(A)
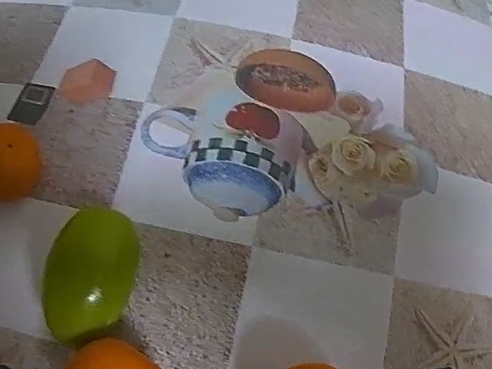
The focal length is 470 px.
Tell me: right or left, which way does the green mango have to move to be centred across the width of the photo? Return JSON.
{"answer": "right"}

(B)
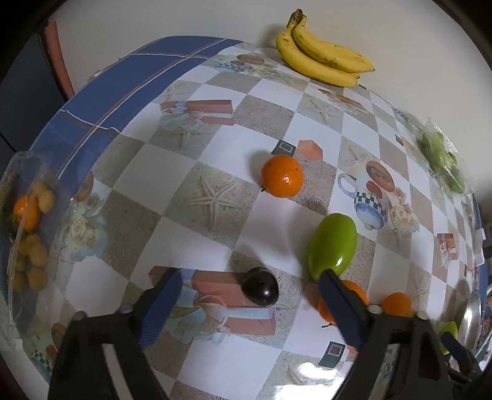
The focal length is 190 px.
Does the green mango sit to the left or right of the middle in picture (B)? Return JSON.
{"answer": "right"}

